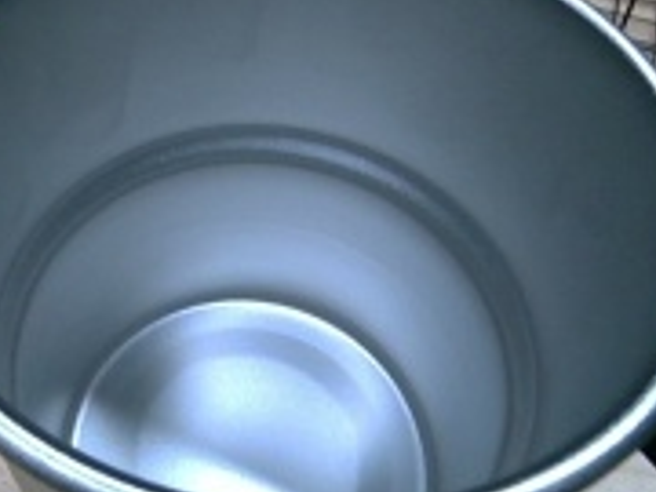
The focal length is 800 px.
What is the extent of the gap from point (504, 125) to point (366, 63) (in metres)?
0.02

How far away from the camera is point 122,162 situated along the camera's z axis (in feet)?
0.32

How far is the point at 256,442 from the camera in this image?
11.2 centimetres

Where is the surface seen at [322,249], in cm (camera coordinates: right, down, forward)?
(-0.1, 0.0, 11.4)

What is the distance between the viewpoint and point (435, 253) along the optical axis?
0.344 feet

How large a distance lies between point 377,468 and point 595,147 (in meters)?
0.05

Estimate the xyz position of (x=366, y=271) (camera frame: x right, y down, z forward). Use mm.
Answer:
(5, 3, 113)

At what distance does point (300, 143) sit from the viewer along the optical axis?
0.10m

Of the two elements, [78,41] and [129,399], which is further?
[129,399]

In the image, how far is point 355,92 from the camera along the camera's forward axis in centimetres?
9.8

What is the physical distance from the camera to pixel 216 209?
0.11 meters

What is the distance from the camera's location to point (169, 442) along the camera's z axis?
0.361 feet

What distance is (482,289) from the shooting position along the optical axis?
10.1 cm

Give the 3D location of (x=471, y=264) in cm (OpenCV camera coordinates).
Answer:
(1.7, 0.2, 10.2)

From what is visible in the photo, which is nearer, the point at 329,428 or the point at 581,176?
the point at 581,176

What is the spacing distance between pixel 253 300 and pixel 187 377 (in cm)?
1.6

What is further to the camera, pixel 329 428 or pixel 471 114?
pixel 329 428

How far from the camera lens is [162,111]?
95mm

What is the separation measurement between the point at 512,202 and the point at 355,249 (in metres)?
0.03

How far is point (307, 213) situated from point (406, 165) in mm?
16

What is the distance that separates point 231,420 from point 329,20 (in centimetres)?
5.7
